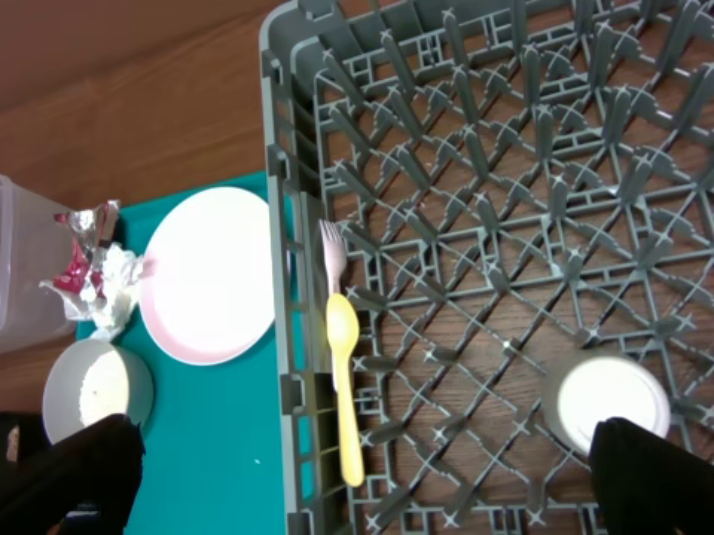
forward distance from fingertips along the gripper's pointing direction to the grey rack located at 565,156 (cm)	33.6
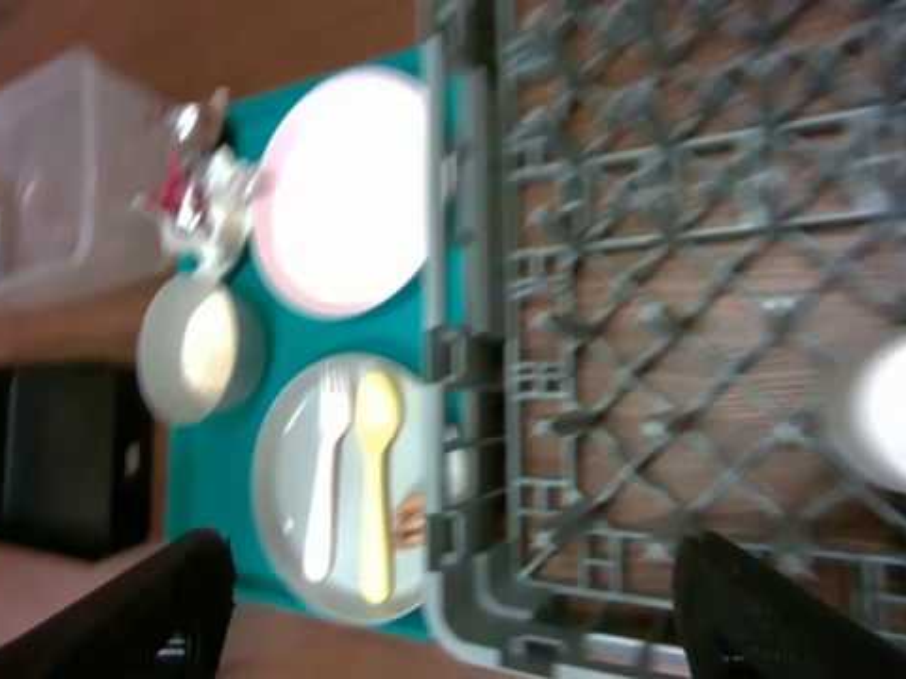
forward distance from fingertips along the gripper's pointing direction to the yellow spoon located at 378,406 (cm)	30.5
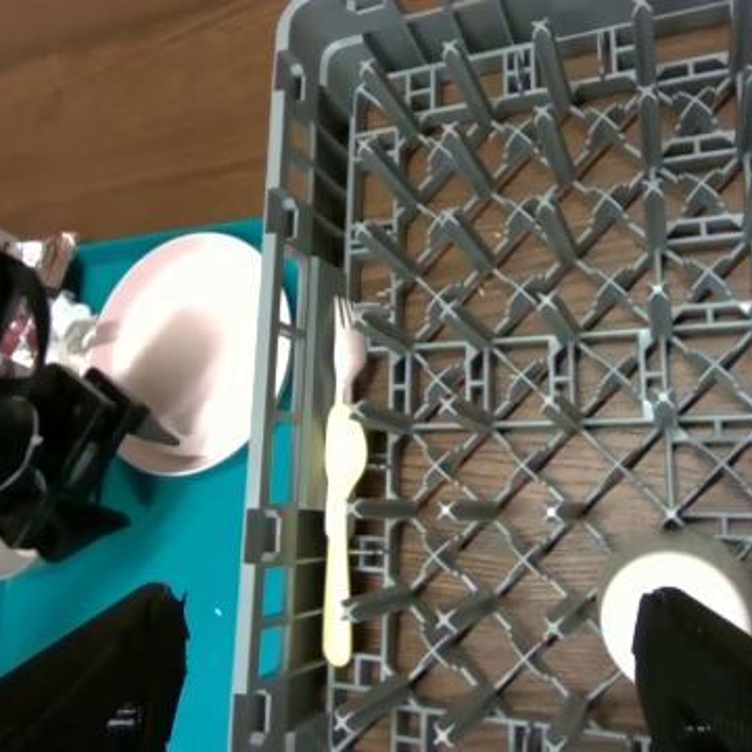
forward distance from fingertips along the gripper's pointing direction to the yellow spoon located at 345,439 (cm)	28.4
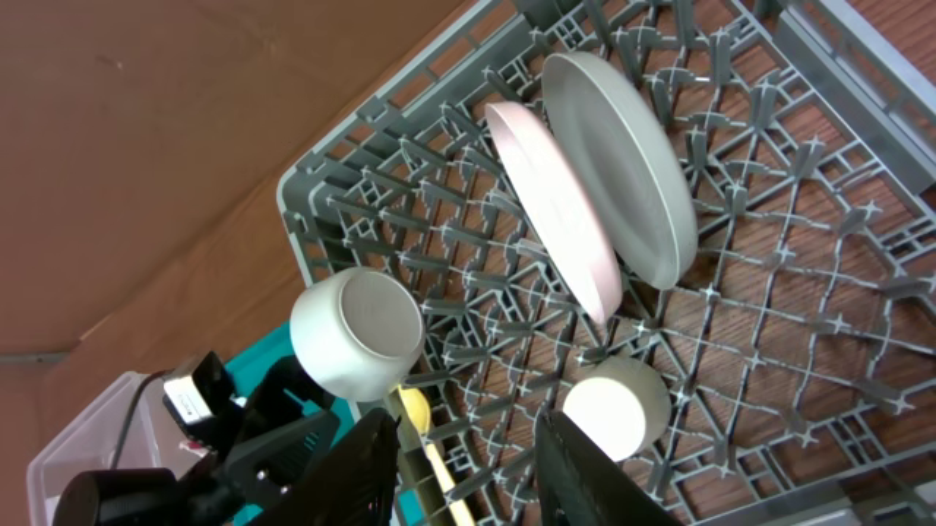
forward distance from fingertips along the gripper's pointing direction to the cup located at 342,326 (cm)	23.8
